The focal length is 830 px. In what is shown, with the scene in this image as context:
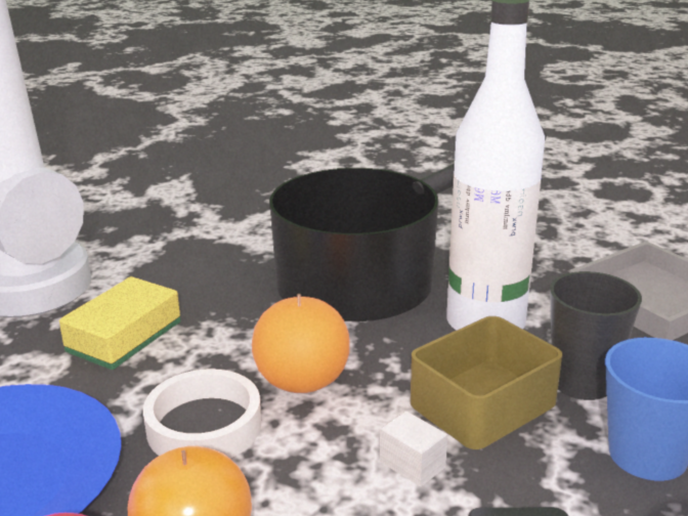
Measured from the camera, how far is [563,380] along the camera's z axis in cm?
69.6

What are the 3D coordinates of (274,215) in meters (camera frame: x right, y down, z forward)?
(-0.067, -0.041, 0.807)

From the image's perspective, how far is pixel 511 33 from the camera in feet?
2.201

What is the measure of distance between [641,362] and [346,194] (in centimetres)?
39.3

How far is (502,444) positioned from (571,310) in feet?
0.386

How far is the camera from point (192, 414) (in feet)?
2.243

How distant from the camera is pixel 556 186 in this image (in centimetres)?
110.2

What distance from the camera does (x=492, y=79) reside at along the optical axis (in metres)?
0.692

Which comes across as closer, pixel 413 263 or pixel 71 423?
pixel 71 423

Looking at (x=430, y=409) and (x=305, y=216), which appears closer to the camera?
(x=430, y=409)

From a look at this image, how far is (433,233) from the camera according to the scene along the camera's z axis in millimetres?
822

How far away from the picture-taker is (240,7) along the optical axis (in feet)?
7.318

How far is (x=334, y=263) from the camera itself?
779 mm

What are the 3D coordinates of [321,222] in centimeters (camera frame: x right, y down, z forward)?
(-2.5, -3.9, 92.9)

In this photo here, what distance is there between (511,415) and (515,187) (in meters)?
0.192

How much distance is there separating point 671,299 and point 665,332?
80 millimetres
